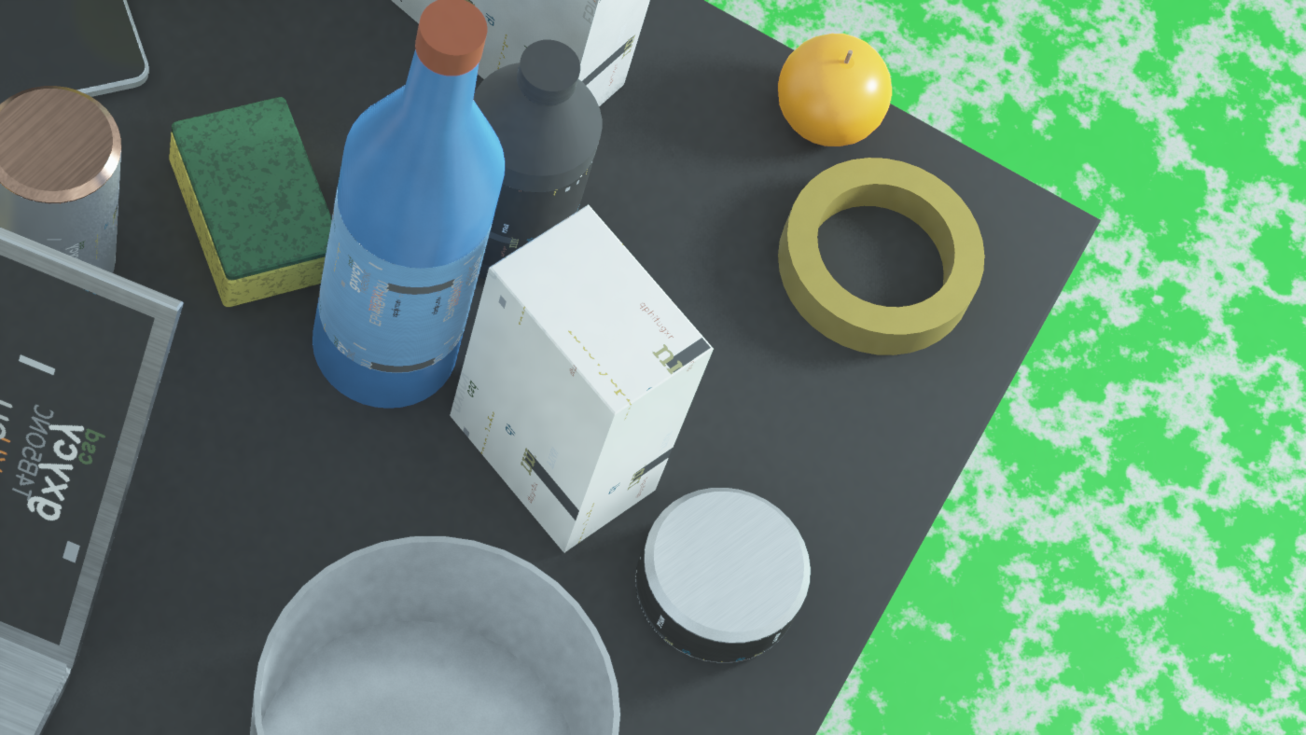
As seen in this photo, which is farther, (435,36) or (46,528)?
(46,528)

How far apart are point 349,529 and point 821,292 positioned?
0.932 feet

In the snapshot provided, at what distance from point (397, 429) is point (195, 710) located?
185 millimetres

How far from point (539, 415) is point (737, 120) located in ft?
0.92

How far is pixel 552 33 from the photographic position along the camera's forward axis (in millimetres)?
1662

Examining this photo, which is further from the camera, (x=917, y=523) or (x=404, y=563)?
(x=917, y=523)

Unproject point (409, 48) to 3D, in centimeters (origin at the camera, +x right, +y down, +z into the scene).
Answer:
(-13.3, -17.5, 174.5)

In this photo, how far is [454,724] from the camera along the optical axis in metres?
1.56

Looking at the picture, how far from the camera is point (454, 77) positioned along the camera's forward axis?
140.8 cm

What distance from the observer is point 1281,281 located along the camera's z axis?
2.56m

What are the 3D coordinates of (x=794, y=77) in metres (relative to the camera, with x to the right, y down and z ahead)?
(0.077, -0.157, 1.726)

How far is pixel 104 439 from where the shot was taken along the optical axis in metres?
1.47

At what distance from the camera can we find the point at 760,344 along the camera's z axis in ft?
5.57

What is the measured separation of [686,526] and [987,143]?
3.406ft

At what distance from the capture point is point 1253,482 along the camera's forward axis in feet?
8.11

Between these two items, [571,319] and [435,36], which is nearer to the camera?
[435,36]

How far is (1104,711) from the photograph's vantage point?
2360mm
